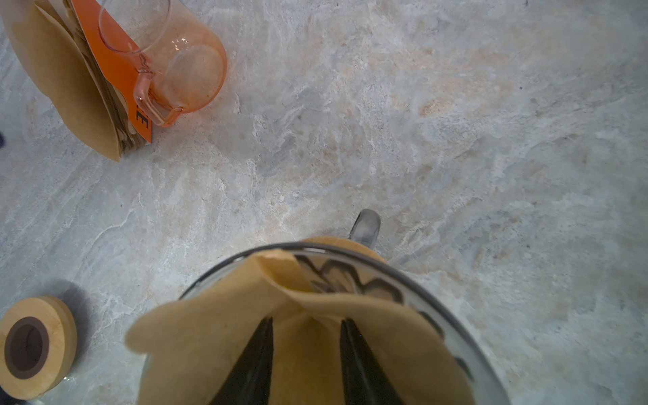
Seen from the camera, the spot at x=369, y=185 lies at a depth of 24.0 centimeters.
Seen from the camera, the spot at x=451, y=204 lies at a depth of 22.4 centimeters.
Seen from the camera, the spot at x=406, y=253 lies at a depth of 22.5 centimeters.
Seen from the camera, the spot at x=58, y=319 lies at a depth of 25.0 centimeters.
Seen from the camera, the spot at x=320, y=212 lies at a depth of 24.4 centimeters.
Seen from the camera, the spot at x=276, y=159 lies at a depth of 26.0 centimeters.
